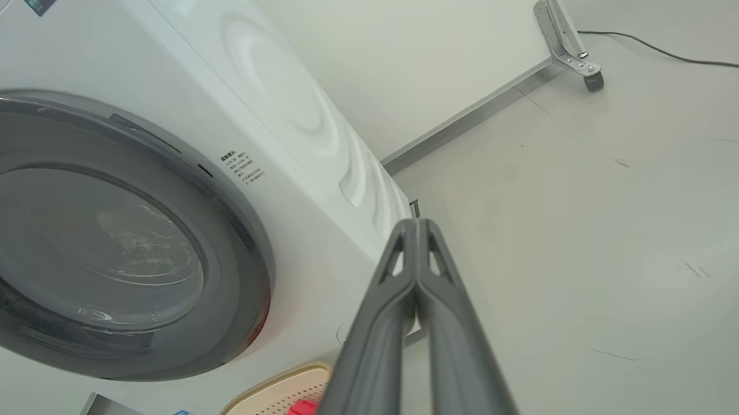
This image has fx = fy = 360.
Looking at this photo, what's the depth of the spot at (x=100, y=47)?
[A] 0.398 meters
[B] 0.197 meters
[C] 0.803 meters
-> A
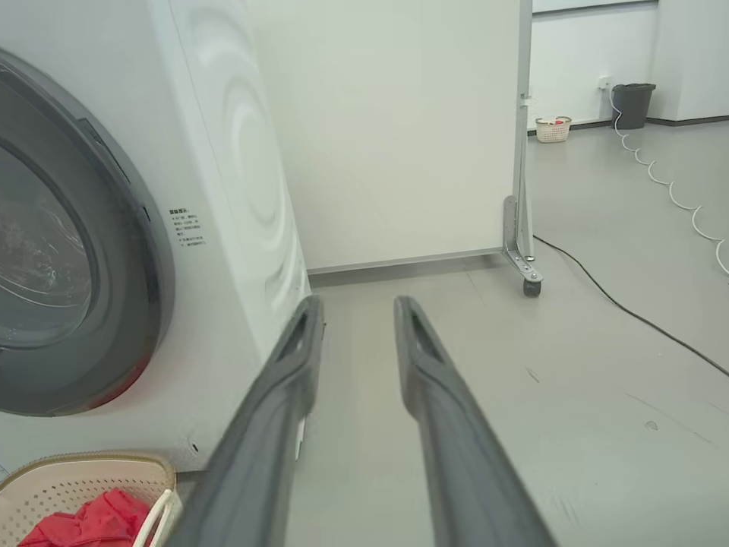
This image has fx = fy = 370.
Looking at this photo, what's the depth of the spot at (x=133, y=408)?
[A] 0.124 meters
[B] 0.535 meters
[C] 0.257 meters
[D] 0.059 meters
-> B
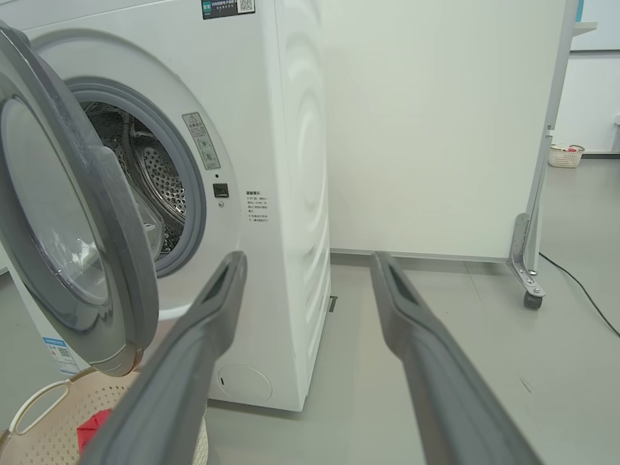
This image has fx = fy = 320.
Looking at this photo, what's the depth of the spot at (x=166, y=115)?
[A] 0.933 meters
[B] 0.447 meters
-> B
